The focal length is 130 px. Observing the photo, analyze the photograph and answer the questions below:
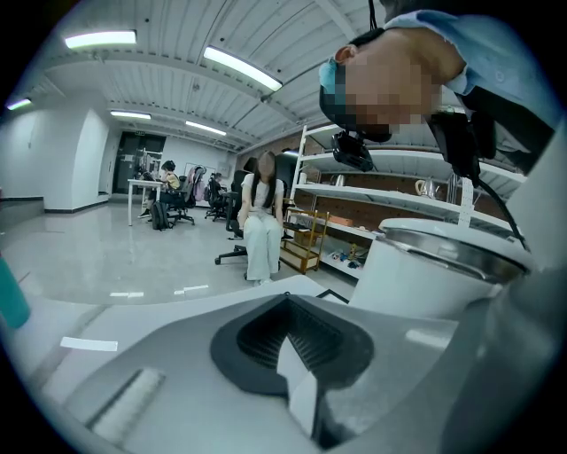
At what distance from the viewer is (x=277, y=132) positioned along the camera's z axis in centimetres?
322.9

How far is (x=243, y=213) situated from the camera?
3.560 feet

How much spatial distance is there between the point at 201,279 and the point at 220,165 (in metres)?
4.75

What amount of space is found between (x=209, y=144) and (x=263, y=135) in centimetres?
198.5

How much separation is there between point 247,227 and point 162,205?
1848mm

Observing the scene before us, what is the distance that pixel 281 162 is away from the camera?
2.44 metres

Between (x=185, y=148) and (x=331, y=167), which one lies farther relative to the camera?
(x=185, y=148)

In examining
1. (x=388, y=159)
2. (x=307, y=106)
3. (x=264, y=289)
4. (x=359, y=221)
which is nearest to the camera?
(x=264, y=289)

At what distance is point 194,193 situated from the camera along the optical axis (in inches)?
87.21

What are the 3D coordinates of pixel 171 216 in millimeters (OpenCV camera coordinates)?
(-2202, -232, 2117)

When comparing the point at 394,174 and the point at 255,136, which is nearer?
the point at 394,174

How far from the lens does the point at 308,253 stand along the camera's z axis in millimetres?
1346

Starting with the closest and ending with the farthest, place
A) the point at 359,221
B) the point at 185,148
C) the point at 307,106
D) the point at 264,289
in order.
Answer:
1. the point at 264,289
2. the point at 359,221
3. the point at 307,106
4. the point at 185,148

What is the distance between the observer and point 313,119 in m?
2.18

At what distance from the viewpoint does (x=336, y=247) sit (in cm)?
201.1

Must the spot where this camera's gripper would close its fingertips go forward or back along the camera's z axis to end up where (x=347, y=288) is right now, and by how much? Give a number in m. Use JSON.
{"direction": "forward", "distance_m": 1.134}

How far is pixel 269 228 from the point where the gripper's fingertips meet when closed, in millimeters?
955

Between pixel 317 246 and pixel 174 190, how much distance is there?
260.1 centimetres

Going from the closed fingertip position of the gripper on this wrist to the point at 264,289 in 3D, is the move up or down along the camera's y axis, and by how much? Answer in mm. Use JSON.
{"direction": "down", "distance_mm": 139}

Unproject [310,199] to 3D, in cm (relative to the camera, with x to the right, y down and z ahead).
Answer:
(45.5, -52.9, 239.6)

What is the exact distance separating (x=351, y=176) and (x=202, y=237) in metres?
2.42

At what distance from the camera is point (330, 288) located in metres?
1.21

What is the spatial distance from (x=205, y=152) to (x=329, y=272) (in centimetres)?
529.2

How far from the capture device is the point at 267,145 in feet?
11.48

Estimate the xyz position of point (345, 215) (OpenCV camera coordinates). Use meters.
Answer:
(0.918, -0.197, 1.934)

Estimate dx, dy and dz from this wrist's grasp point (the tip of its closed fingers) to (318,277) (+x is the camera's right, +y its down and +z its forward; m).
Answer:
(0.348, 0.482, 1.275)

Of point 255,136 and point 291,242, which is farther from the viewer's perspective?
point 255,136
